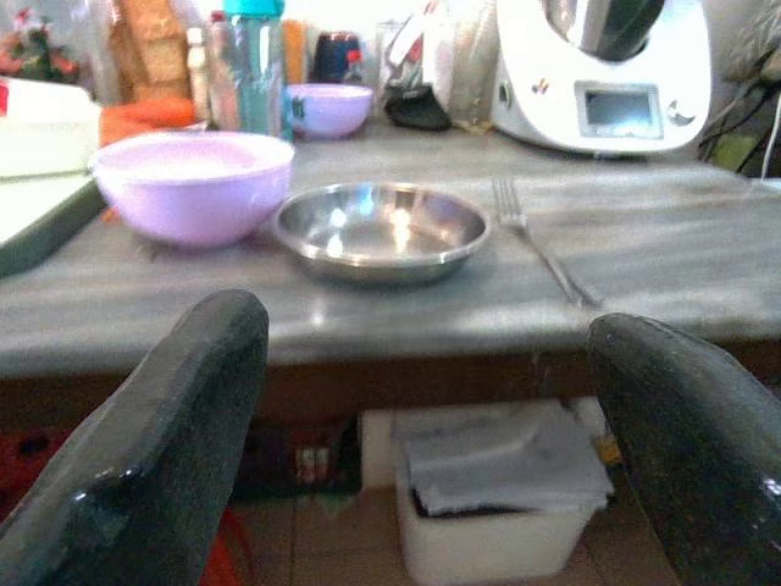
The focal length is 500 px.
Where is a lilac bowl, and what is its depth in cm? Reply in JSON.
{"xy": [192, 183], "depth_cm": 31.4}
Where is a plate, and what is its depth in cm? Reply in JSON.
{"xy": [380, 230], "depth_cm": 40.4}
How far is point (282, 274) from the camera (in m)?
0.340
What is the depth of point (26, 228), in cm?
33.3
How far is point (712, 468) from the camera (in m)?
0.065
